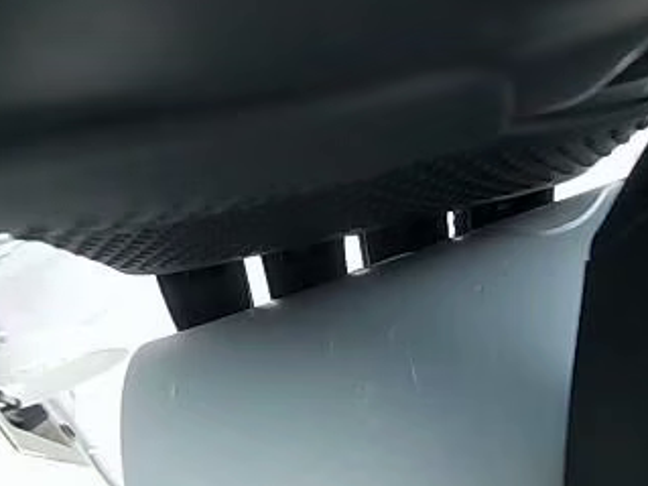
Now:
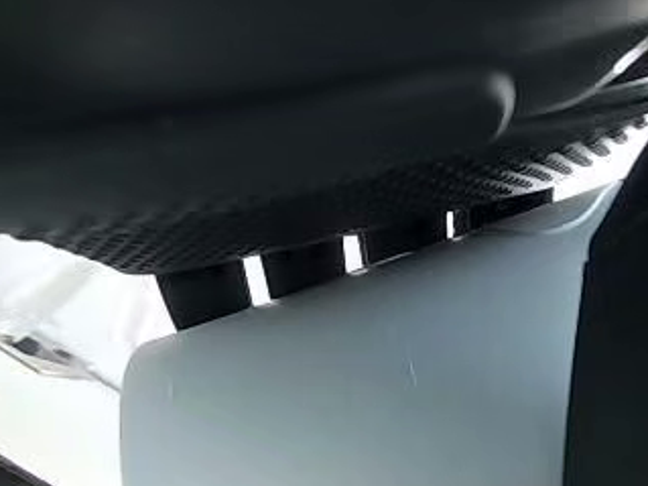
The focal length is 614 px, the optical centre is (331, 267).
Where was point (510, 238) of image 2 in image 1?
moved
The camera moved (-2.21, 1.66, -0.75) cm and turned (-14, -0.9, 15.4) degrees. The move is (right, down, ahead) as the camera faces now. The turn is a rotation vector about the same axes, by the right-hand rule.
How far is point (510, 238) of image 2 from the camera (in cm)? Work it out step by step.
Same point in image 1: it moved, so can't triangulate
Depth: about 8.9 cm
